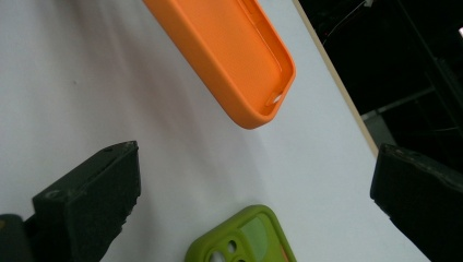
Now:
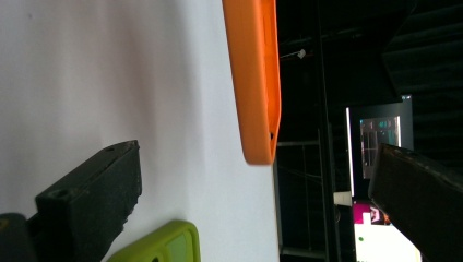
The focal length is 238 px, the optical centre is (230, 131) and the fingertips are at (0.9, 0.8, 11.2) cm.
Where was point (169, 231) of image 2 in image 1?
[241, 216]
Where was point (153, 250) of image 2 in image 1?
[225, 234]
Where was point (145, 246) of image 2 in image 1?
[218, 231]
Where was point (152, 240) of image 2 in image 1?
[224, 226]
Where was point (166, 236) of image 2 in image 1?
[237, 220]
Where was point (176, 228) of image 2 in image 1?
[247, 212]
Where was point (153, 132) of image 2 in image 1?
[199, 134]
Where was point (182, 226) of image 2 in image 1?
[253, 210]
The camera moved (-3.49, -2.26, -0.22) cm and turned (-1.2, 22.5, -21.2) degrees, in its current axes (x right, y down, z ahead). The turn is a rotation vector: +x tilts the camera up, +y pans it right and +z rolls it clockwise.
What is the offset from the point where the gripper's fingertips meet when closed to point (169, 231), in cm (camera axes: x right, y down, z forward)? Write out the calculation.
Same point in image 1: (241, 216)
Lens distortion: small
Corrected for the turn = (241, 216) rotated by (1.2, -22.5, 21.2) degrees = (112, 198)
Parallax in x = 112 − 169 = -57 px
Pixels from centre = 112 − 230 = -118 px
Depth = (focal length × move right − pixels from centre × move ahead) ÷ parallax = (238 × (-3.49) − (-118) × (-0.22)) ÷ (-57) = (-830.62 − 25.96) ÷ (-57) = -856.58 ÷ (-57) = 15.0 cm
Right of the camera = (x − centre x) × depth ÷ focal length = (169 − 230) × 15.0 ÷ 238 = -3.8 cm
Down from the camera = (y − centre y) × depth ÷ focal length = (231 − 131) × 15.0 ÷ 238 = 6.3 cm
From the fingertips = (right, down, depth) − fingertips = (-3.8, 6.3, 15.0) − (0.9, 0.8, 11.2) = (-4.7, 5.5, 3.8) cm
If I closed now, would that point be between the fingertips? no
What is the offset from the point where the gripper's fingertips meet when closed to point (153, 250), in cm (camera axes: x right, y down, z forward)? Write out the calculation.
Same point in image 1: (225, 234)
Lens distortion: small
Corrected for the turn = (225, 234) rotated by (1.2, -22.5, 21.2) degrees = (86, 212)
Parallax in x = 86 − 153 = -67 px
Pixels from centre = 86 − 230 = -144 px
Depth = (focal length × move right − pixels from centre × move ahead) ÷ parallax = (238 × (-3.49) − (-144) × (-0.22)) ÷ (-67) = (-830.62 − 31.68) ÷ (-67) = -862.3 ÷ (-67) = 12.9 cm
Right of the camera = (x − centre x) × depth ÷ focal length = (153 − 230) × 12.9 ÷ 238 = -4.2 cm
Down from the camera = (y − centre y) × depth ÷ focal length = (250 − 131) × 12.9 ÷ 238 = 6.5 cm
From the fingertips = (right, down, depth) − fingertips = (-4.2, 6.5, 12.9) − (0.9, 0.8, 11.2) = (-5.1, 5.7, 1.7) cm
If I closed now, would that point be between the fingertips? no
